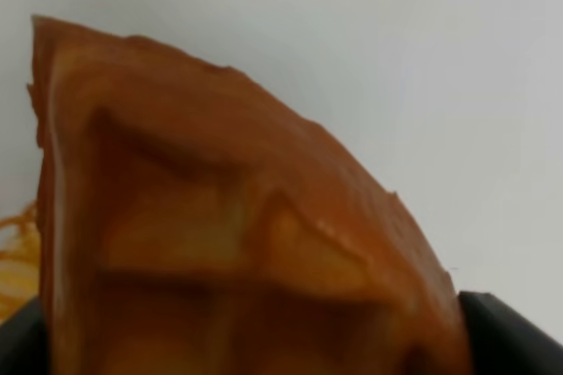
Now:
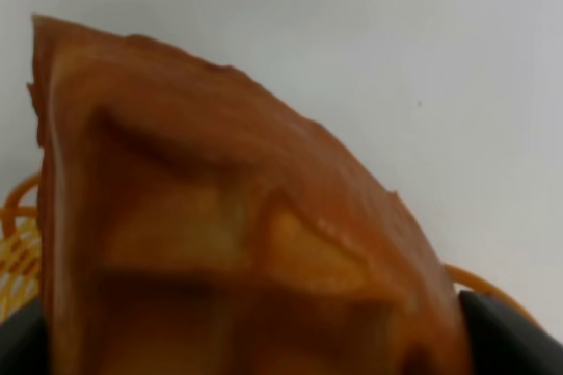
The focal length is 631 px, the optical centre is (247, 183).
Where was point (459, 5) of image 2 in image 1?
[393, 88]
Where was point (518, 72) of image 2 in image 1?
[429, 149]
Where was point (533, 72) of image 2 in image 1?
[440, 150]
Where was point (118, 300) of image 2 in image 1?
moved
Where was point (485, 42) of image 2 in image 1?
[408, 121]
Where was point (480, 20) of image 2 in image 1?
[407, 102]
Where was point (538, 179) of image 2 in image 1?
[429, 234]
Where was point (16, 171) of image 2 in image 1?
[24, 172]
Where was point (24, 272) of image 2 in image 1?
[28, 261]
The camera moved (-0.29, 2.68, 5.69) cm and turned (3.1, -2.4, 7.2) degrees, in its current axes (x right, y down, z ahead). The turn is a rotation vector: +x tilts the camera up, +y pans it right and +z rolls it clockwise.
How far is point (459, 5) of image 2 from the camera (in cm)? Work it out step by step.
Match in image 1: (393, 88)
Lens distortion: small
Corrected for the turn = (393, 88) rotated by (-3.1, 2.4, -7.2) degrees = (409, 103)
Parallax in y = 103 - 5 = 98 px
Pixels from centre = 103 - 183 = -80 px
Depth = (focal length * move down - pixels from centre * move ahead) / parallax = (631 * 2.68 - (-80) * 5.69) / 98 = (1691.08 - (-455.2)) / 98 = 2146.28 / 98 = 21.9 cm
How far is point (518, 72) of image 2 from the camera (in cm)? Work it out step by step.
Match in image 1: (429, 149)
Lens distortion: small
Corrected for the turn = (429, 149) rotated by (-3.1, 2.4, -7.2) degrees = (454, 158)
Parallax in y = 158 - 72 = 86 px
Pixels from centre = 158 - 183 = -25 px
Depth = (focal length * move down - pixels from centre * move ahead) / parallax = (631 * 2.68 - (-25) * 5.69) / 86 = (1691.08 - (-142.25)) / 86 = 1833.33 / 86 = 21.3 cm
